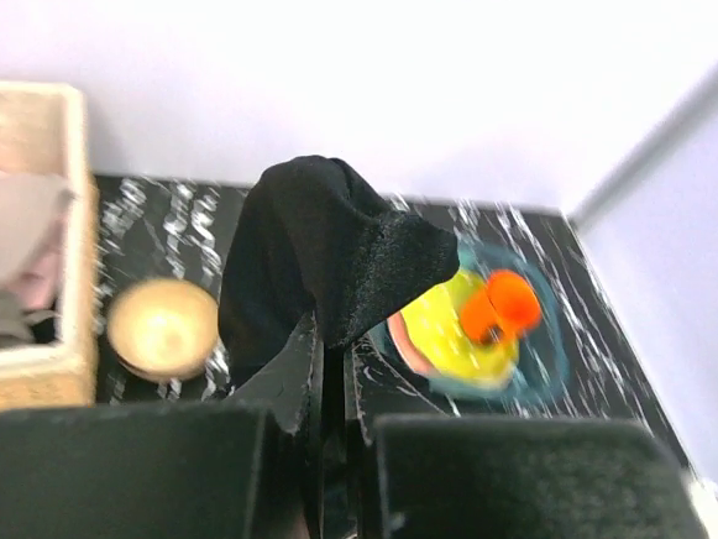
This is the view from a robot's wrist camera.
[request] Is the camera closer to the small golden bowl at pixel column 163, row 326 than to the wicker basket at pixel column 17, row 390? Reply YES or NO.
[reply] NO
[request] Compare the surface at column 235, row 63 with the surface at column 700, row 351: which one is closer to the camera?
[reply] the surface at column 235, row 63
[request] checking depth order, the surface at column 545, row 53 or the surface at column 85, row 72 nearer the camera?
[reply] the surface at column 85, row 72
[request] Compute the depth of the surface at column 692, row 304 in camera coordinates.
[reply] 0.798m
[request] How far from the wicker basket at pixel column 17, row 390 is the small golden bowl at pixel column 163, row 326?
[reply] 0.181m
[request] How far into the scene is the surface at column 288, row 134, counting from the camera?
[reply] 0.729m
